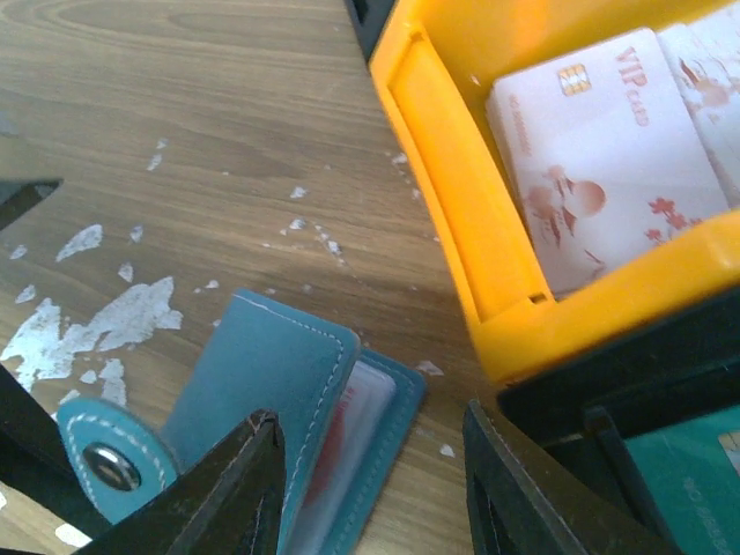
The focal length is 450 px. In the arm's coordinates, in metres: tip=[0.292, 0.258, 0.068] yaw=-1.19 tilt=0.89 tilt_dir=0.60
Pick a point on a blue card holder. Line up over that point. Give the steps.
Blue card holder: at (273, 357)
Where the gripper would land: (420, 446)
Gap right in the image ≈ -0.036 m
Gap up in the image ≈ 0.024 m
Image right, in the arm's axes = (cos(yaw), sin(yaw)) = (cos(-1.19), sin(-1.19)) = (0.372, -0.928)
Image up, in the arm's axes = (-sin(yaw), cos(yaw)) = (0.928, 0.372)
Move = gap right × image right + gap up × image up = -0.036 × (0.372, -0.928) + 0.024 × (0.928, 0.372) = (0.009, 0.042) m
New position = tip + move = (0.292, 0.258) + (0.009, 0.042) = (0.301, 0.300) m
Length of the move = √(0.009² + 0.042²) = 0.043 m
Lined up before moving (within 0.02 m)? 0.043 ≥ 0.02, so no
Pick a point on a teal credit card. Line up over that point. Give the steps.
Teal credit card: at (687, 461)
Where the gripper would land: (420, 446)
Gap right in the image ≈ 0.070 m
Gap up in the image ≈ -0.006 m
Image right, in the arm's axes = (cos(yaw), sin(yaw)) = (cos(-1.19), sin(-1.19)) = (0.372, -0.928)
Image up, in the arm's axes = (-sin(yaw), cos(yaw)) = (0.928, 0.372)
Move = gap right × image right + gap up × image up = 0.070 × (0.372, -0.928) + (-0.006) × (0.928, 0.372) = (0.020, -0.067) m
New position = tip + move = (0.292, 0.258) + (0.020, -0.067) = (0.312, 0.191) m
Length of the move = √(0.020² + (-0.067)²) = 0.070 m
Lined up before moving (within 0.02 m)? 0.070 ≥ 0.02, so no
